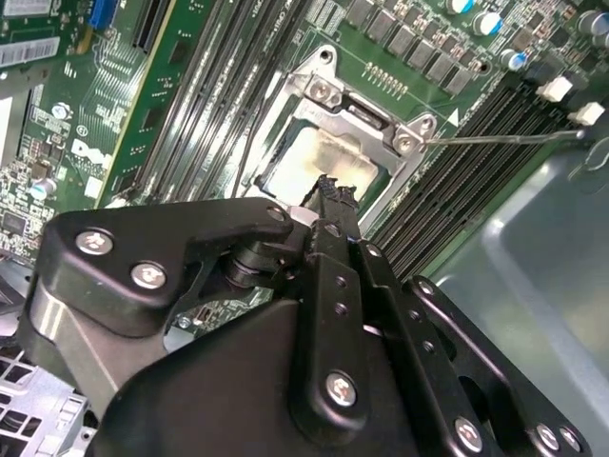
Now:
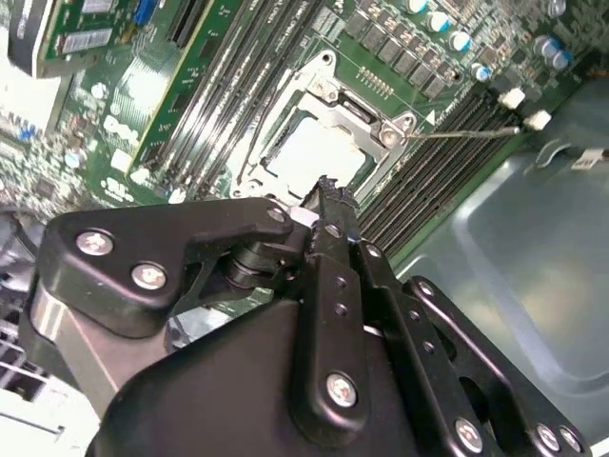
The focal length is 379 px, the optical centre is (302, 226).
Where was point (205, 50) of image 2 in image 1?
[176, 55]
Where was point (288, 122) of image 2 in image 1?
[284, 133]
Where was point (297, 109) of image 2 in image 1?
[293, 117]
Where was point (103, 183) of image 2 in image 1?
hidden
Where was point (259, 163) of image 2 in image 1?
[253, 183]
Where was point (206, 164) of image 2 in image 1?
[192, 187]
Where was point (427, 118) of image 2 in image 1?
[450, 119]
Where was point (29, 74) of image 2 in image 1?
out of view
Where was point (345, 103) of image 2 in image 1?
[351, 107]
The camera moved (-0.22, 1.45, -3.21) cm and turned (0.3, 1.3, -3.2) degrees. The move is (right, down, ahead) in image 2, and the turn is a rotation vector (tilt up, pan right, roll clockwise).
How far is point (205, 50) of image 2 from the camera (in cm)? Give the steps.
Same point in image 1: (176, 55)
Lens distortion: small
Corrected for the turn = (176, 55) rotated by (-0.3, -1.3, 3.2) degrees = (176, 49)
Disparity in x = 176 − 205 = -29 px
Pixels from centre = 176 − 302 = -126 px
Depth = (focal length × move right − pixels from centre × move ahead) ÷ disparity = (379 × (-0.22) − (-126) × (-3.21)) ÷ (-29) = (-83.38 − 404.46) ÷ (-29) = -487.84 ÷ (-29) = 16.8 cm
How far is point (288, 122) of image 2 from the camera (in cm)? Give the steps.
Same point in image 1: (284, 133)
Lens distortion: small
Corrected for the turn = (284, 133) rotated by (-0.3, -1.3, 3.2) degrees = (281, 134)
Disparity in y = 134 − 122 = 12 px
Pixels from centre = 134 − 226 = -92 px
Depth = (focal length × move down − pixels from centre × move ahead) ÷ disparity = (379 × 1.45 − (-92) × (-3.21)) ÷ 12 = (549.55 − 295.32) ÷ 12 = 254.23 ÷ 12 = 21.2 cm
